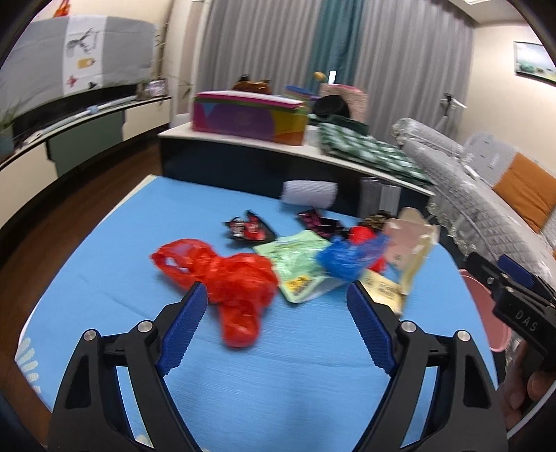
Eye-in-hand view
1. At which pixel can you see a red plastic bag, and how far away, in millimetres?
(226, 278), 171 millimeters
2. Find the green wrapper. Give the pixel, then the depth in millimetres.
(298, 264), 268 millimeters
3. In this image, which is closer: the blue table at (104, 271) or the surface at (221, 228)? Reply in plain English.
The blue table at (104, 271) is the nearer one.
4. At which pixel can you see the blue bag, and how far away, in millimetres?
(347, 253), 241 millimeters
